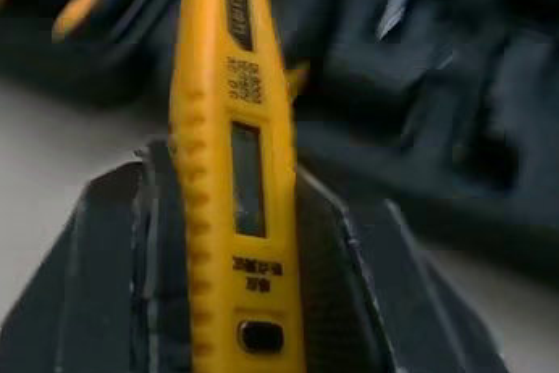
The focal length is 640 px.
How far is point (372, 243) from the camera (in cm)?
6.8
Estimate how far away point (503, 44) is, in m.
0.206
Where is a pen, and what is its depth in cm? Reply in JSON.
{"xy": [226, 191], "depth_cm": 8.1}
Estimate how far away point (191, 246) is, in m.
0.076
